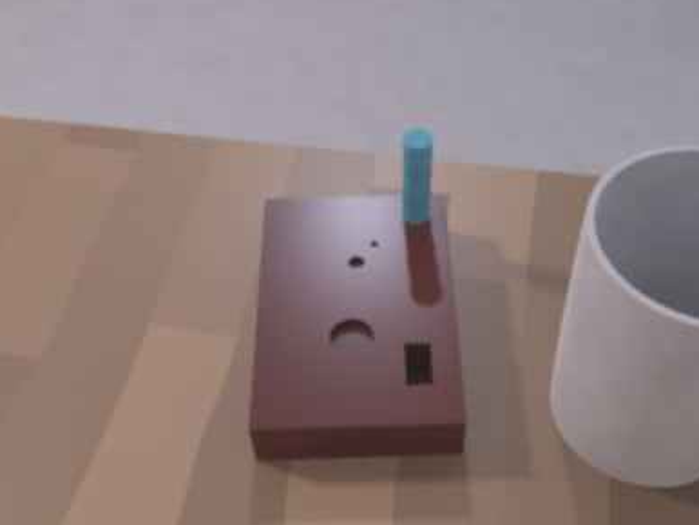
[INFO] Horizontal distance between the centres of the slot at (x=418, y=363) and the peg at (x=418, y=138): 4 in
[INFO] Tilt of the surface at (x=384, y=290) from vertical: 90 degrees
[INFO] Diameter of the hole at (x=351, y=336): 1 in
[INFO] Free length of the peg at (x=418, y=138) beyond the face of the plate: 2 in
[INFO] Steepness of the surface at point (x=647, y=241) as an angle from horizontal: 89 degrees
